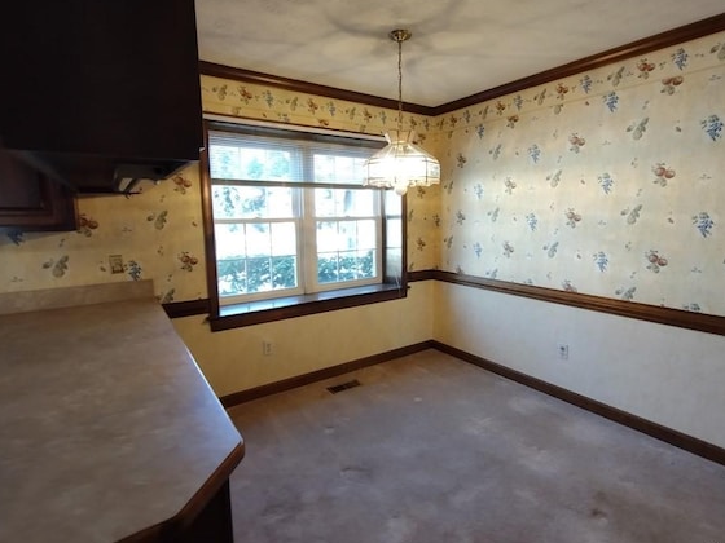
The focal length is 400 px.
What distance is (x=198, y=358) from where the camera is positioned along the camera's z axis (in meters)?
2.90

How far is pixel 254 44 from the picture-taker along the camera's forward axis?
2372 mm

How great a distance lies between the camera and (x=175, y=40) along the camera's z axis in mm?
837

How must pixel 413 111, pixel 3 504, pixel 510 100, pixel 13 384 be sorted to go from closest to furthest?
pixel 3 504 < pixel 13 384 < pixel 510 100 < pixel 413 111

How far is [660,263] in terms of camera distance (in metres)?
2.36

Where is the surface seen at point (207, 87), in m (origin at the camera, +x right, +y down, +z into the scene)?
(-1.03, -1.24, 2.70)

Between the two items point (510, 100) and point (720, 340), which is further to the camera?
point (510, 100)

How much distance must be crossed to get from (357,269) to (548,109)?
206 centimetres

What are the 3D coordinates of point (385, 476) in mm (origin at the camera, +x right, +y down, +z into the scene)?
(128, 1119, 2215)

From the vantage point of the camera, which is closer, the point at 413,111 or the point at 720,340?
the point at 720,340

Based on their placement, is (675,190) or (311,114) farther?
(311,114)

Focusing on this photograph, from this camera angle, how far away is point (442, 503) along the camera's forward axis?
1993mm

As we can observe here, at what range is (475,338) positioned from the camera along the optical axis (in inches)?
144

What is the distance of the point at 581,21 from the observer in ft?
6.77

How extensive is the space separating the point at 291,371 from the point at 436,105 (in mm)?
2746

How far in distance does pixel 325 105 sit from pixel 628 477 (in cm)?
318

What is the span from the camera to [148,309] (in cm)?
226

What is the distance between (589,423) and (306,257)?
7.98ft

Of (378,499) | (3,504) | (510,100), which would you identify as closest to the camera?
(3,504)

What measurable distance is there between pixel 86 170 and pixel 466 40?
2074mm

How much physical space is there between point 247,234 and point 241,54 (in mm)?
1244

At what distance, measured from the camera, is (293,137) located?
3.14 meters

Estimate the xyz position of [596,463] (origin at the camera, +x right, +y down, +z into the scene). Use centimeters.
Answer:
(132, 109, 223)
